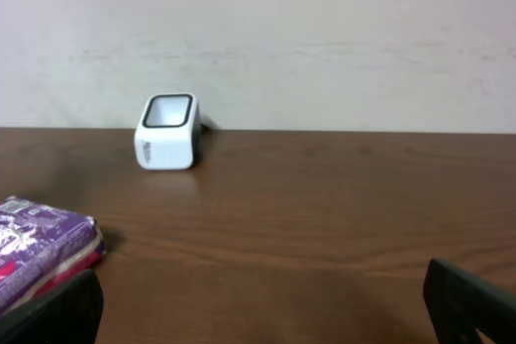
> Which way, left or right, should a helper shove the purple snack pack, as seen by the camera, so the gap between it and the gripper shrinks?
Right.
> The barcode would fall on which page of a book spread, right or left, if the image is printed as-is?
Left.
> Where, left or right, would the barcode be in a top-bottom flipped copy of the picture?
Left.
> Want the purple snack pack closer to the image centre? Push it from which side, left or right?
Left.
